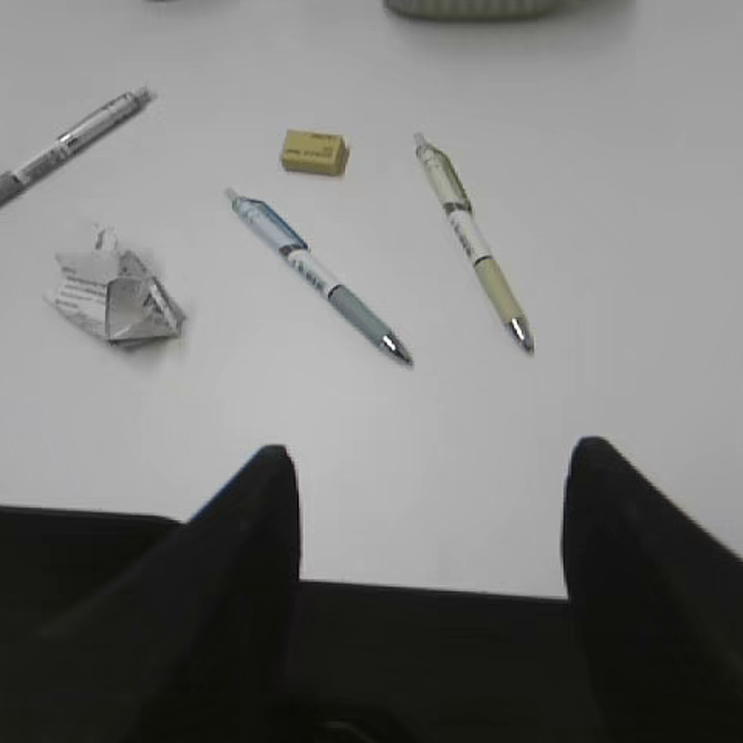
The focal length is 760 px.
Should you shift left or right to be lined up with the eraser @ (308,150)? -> Confirmed: left.
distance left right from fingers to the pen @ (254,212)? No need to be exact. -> Best guess: 9 centimeters left.
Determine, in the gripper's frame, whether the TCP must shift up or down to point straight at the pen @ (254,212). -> It's down in the gripper's frame.
